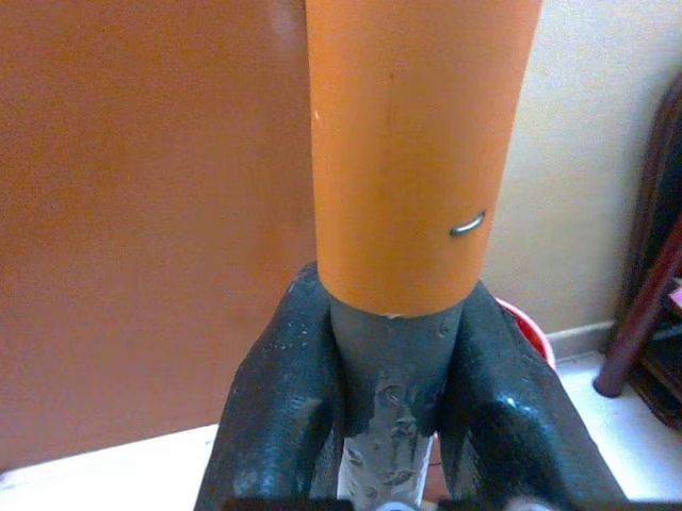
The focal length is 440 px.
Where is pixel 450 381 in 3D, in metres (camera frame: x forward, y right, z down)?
(0.072, 0.018, 0.021)

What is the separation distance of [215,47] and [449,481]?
0.50 metres

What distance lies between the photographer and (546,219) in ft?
2.38

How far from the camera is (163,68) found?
470 millimetres

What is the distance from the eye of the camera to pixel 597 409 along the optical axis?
86.4 cm

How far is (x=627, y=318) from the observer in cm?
83.7

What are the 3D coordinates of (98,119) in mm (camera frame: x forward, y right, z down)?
(491, -281, -156)

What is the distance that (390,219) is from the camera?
0.05 m

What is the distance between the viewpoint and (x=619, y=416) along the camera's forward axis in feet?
2.79

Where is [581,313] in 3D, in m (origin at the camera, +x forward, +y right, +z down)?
(0.902, 0.496, 0.121)

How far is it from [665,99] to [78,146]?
0.78 meters

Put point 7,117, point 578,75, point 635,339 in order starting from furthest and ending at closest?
1. point 635,339
2. point 578,75
3. point 7,117

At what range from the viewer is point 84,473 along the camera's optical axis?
2.941 feet

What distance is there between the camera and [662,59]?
583 mm

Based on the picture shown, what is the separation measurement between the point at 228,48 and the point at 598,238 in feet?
2.27

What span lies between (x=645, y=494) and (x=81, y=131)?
1.04 m

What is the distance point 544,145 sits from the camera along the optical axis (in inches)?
24.92

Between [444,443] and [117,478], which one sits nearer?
[444,443]

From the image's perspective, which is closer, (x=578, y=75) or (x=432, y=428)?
(x=432, y=428)

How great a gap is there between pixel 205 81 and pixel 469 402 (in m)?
0.51

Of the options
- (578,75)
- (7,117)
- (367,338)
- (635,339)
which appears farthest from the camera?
(635,339)

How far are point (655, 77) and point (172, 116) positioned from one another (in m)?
0.65

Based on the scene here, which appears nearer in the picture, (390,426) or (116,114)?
(390,426)
